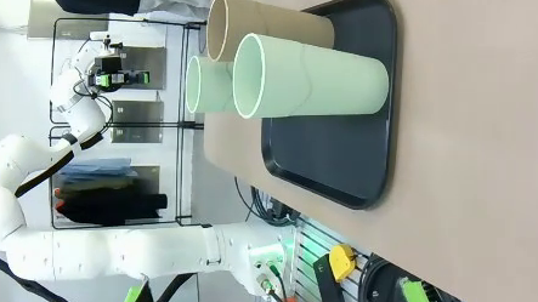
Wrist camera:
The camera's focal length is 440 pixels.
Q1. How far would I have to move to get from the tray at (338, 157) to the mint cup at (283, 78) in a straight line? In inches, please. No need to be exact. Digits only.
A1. 8

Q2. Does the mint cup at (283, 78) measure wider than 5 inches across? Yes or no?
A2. No

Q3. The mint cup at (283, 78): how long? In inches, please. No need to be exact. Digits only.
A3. 7

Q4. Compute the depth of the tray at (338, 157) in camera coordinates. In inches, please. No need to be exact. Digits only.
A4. 23

